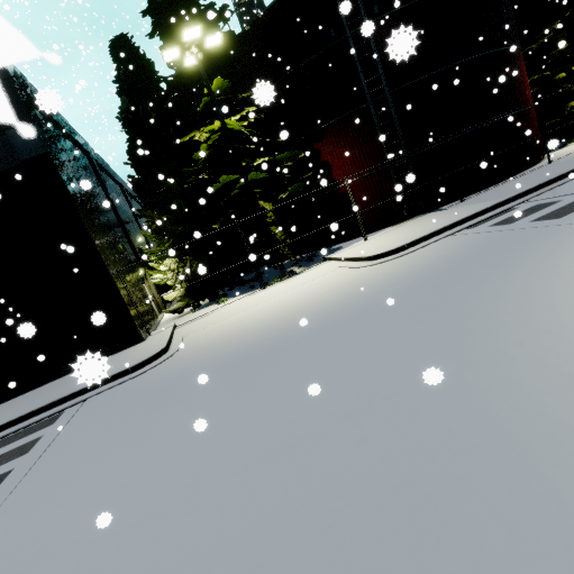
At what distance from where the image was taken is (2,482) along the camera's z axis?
626cm

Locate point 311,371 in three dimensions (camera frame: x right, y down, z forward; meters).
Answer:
(0.40, 1.39, 5.81)

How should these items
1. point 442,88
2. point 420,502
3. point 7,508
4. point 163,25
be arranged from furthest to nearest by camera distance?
point 442,88, point 163,25, point 7,508, point 420,502

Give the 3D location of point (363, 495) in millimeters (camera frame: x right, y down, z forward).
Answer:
(647, 1781, 2956)

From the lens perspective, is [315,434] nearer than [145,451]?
Yes

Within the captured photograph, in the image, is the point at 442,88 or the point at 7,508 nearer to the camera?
the point at 7,508

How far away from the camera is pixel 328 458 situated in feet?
11.7

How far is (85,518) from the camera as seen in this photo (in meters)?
4.12

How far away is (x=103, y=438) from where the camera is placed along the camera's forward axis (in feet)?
20.9

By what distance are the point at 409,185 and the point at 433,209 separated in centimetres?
173

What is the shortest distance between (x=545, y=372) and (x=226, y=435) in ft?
12.5

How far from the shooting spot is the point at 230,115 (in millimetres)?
17392

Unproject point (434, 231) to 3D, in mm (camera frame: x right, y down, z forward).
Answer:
(4880, -1780, 12272)

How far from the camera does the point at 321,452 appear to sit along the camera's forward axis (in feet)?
12.2

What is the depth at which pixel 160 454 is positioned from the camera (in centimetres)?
499

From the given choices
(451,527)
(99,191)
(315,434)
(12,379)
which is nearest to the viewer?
(451,527)

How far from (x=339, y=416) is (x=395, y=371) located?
106cm

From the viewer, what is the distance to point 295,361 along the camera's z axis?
21.3 ft

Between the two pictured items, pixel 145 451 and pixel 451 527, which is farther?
pixel 145 451

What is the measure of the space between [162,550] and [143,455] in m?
2.22

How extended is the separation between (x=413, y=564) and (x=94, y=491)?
432cm

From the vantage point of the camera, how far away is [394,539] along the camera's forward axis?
8.10ft

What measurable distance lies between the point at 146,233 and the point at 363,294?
1397cm
